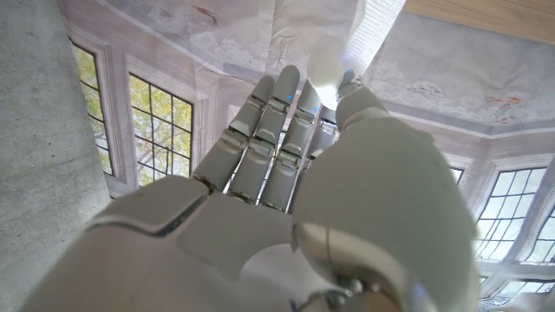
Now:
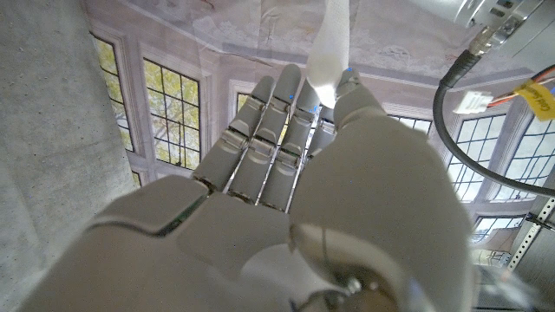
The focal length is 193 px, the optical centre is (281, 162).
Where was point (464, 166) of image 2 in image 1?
[496, 222]
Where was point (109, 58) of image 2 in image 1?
[89, 70]
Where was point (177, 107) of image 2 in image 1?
[166, 130]
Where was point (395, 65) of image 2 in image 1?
[425, 104]
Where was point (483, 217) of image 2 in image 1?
[511, 280]
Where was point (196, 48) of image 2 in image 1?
[192, 67]
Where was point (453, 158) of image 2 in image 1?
[484, 212]
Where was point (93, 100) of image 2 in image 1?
[71, 112]
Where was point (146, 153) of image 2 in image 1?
[127, 179]
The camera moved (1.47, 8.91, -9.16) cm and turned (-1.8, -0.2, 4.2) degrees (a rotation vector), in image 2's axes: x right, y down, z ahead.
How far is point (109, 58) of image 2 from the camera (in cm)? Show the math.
In image 1: (89, 70)
Lens distortion: small, but non-square pixels can throw off triangulation
Depth by eye ≈ 55.9 cm
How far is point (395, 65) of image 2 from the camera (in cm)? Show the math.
In image 1: (425, 104)
Lens distortion: small, but non-square pixels can throw off triangulation
Depth by eye ≈ 56.9 cm
